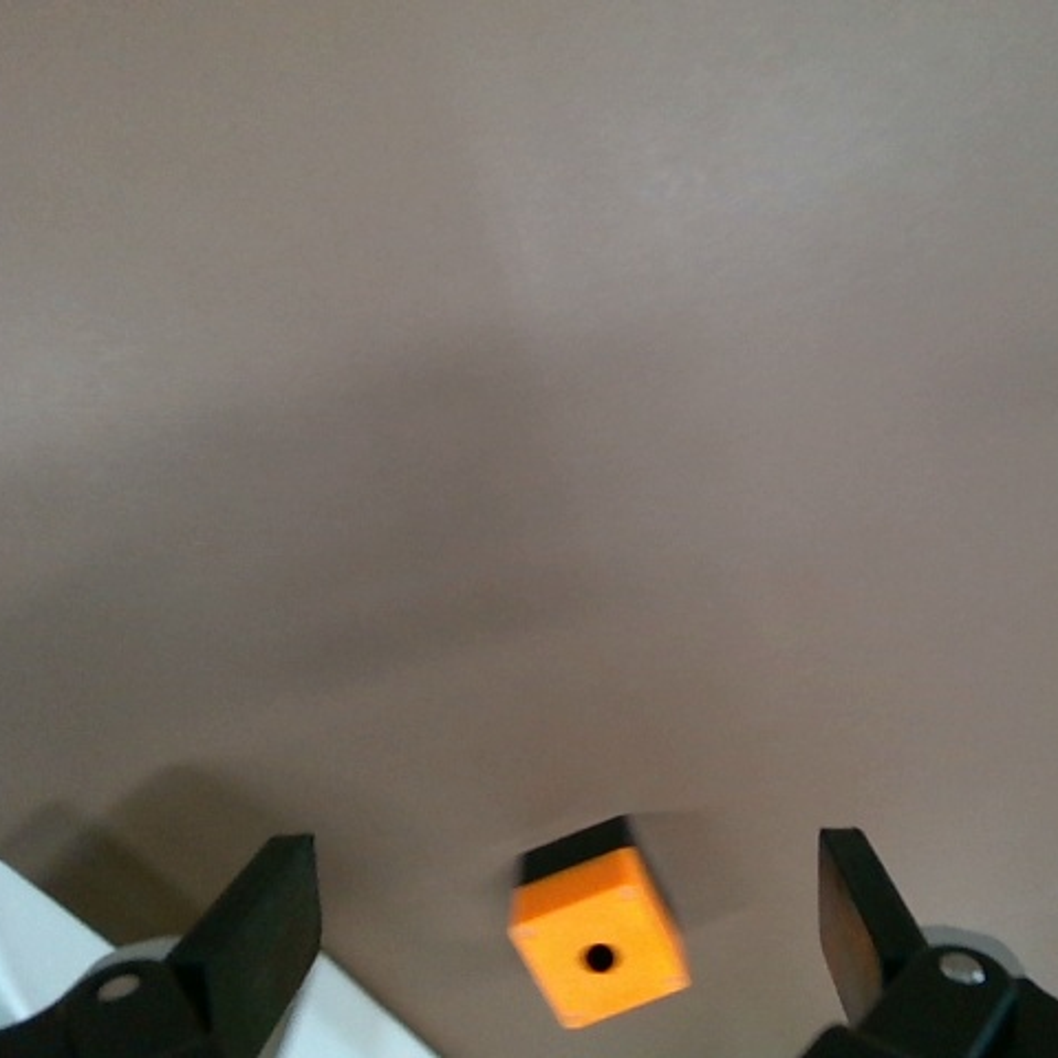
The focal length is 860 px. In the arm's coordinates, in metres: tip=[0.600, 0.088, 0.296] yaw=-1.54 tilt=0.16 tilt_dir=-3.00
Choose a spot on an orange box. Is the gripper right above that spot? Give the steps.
Orange box: at (591, 931)
Spot straight below the gripper: (588, 489)
Error right in the image ≈ -0.002 m
Error up in the image ≈ -0.233 m
Image right, in the arm's axes = (cos(yaw), sin(yaw)) = (cos(-1.54), sin(-1.54)) = (0.031, -1.000)
Image up, in the arm's axes = (-sin(yaw), cos(yaw)) = (1.000, 0.031)
Move = error right × image right + error up × image up = -0.002 × (0.031, -1.000) + (-0.233) × (1.000, 0.031) = (-0.233, -0.005) m
Goal = tip + move = (0.600, 0.088) + (-0.233, -0.005) = (0.367, 0.083) m
Distance to move = √((-0.233)² + (-0.005)²) = 0.233 m
Lined up (within 0.02 m)? 0.233 ≥ 0.02, so no
